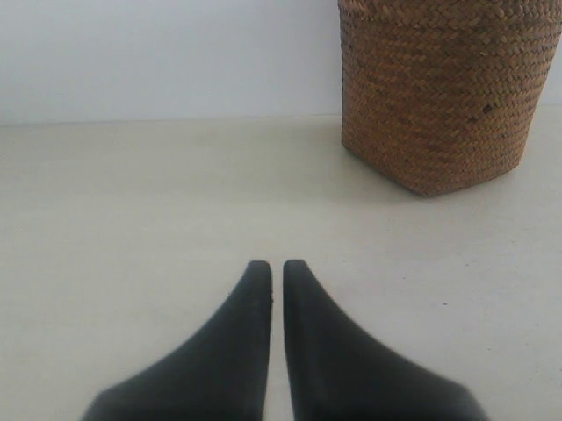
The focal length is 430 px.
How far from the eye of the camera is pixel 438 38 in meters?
0.398

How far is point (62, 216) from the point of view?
1.552 feet

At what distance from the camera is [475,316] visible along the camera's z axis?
34.9 centimetres

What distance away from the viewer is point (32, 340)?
13.30 inches

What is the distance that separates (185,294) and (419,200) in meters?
0.275

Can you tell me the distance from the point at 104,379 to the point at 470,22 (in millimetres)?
411

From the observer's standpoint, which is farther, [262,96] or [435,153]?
[262,96]

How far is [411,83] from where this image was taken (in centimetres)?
43.7

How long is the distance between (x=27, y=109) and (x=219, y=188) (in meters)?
0.364

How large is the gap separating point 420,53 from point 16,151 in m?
0.536

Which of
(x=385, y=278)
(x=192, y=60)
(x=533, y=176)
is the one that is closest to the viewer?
(x=385, y=278)

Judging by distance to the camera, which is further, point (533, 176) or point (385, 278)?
point (533, 176)

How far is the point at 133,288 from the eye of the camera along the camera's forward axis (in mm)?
382

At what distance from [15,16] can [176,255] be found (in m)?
0.433

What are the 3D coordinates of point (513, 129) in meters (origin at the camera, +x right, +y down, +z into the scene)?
(0.251, -0.066, 0.469)

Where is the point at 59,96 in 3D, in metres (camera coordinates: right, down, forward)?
(-0.330, -0.141, 0.655)

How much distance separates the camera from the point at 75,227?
0.456m

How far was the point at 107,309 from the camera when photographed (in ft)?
1.190

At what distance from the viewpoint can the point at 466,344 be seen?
32.7 centimetres

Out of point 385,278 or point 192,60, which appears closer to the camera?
point 385,278

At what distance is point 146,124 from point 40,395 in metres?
0.449

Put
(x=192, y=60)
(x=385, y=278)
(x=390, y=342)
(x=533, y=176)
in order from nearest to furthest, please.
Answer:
1. (x=390, y=342)
2. (x=385, y=278)
3. (x=533, y=176)
4. (x=192, y=60)

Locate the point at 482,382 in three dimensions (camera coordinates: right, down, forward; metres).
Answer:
(0.140, 0.132, 0.300)
